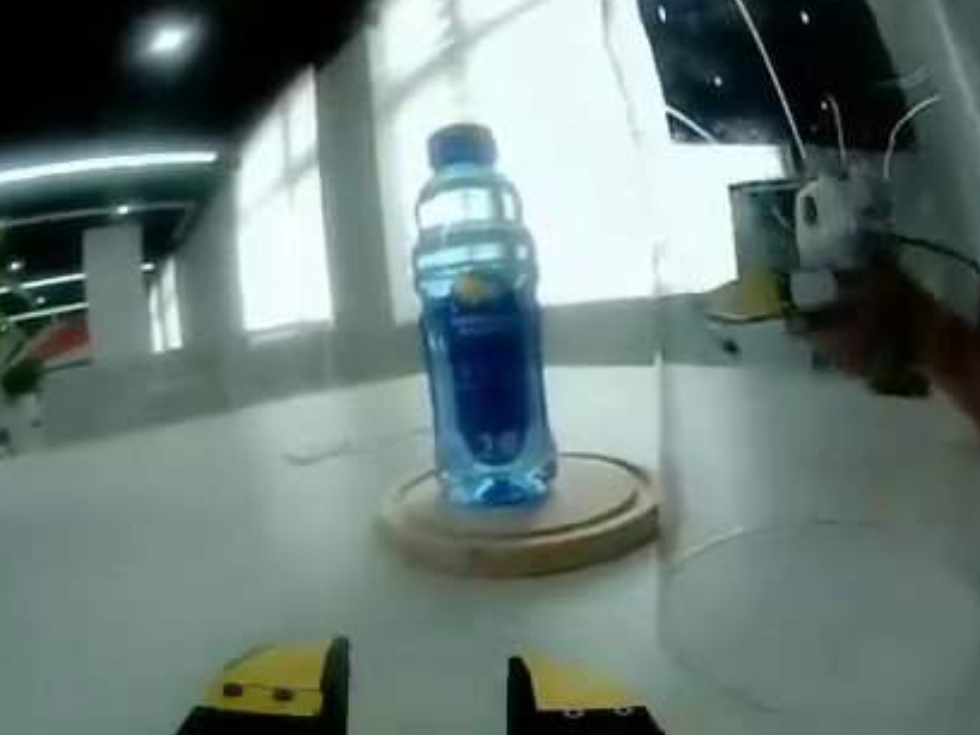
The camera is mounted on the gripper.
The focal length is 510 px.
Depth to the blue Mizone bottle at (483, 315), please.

About 0.247 metres.

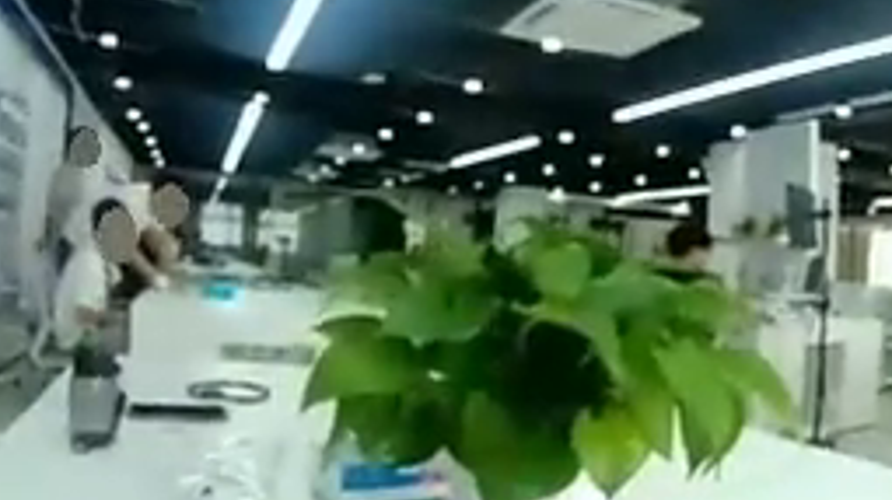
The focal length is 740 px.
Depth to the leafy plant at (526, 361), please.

About 0.504 metres.

